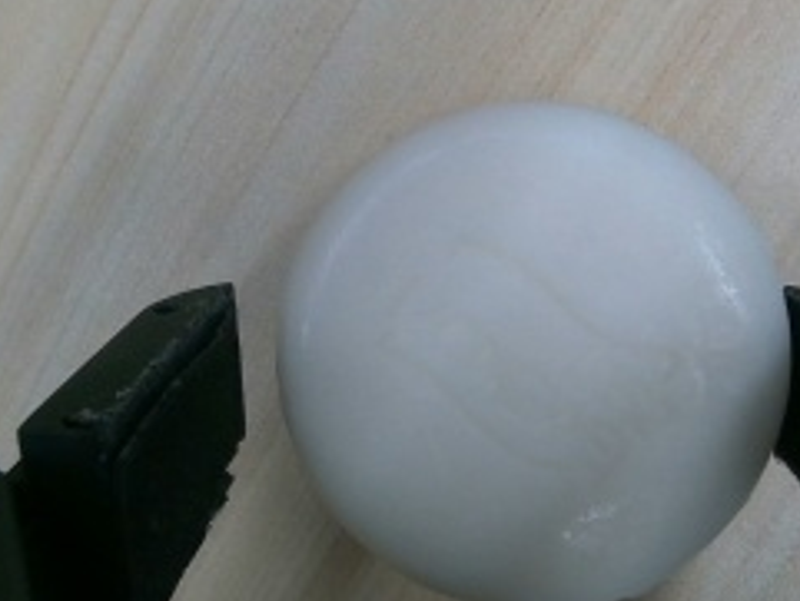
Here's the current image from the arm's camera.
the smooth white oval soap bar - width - 6.0 cm
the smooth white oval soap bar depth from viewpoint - 7.3 cm
